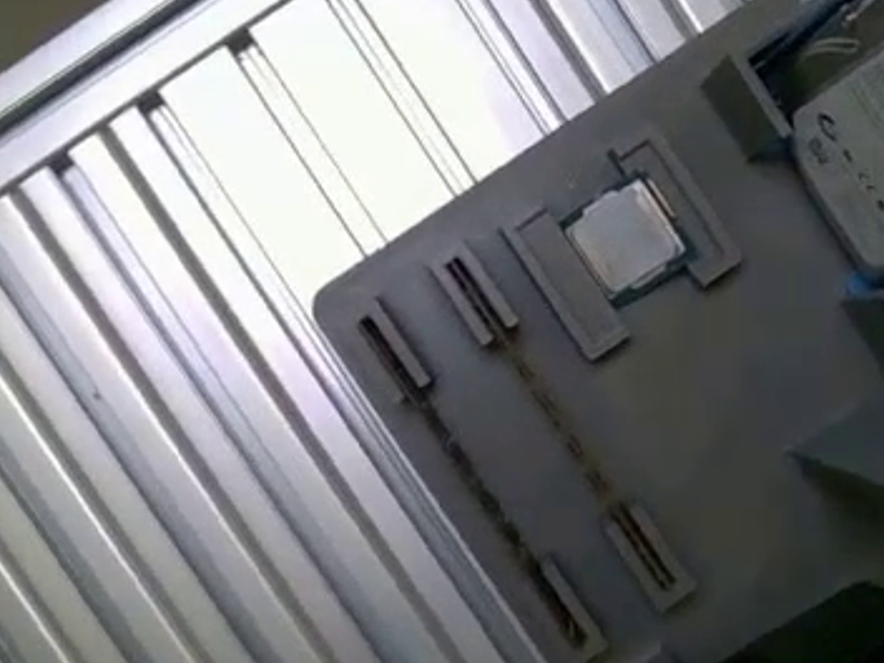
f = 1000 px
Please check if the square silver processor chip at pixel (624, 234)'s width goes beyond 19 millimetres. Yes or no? yes
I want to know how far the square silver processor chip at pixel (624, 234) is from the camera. ~343 millimetres
